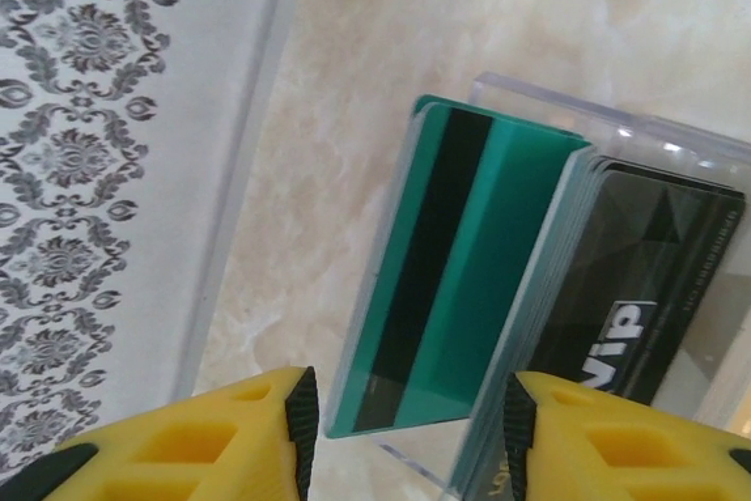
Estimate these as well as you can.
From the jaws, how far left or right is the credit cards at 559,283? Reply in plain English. Compared with the fingertips, the credit cards at 559,283 sit off to the side by 2.9cm right.
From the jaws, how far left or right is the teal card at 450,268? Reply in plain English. Compared with the fingertips, the teal card at 450,268 sits off to the side by 0.9cm right.
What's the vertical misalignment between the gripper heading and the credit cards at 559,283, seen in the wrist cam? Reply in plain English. To bring the jaws onto the credit cards at 559,283 vertically in the wrist view, the gripper should travel 1.3cm up.
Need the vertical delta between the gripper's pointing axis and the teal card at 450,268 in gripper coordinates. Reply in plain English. The gripper's vertical error to the teal card at 450,268, expressed in its own frame, is 0.4cm up.
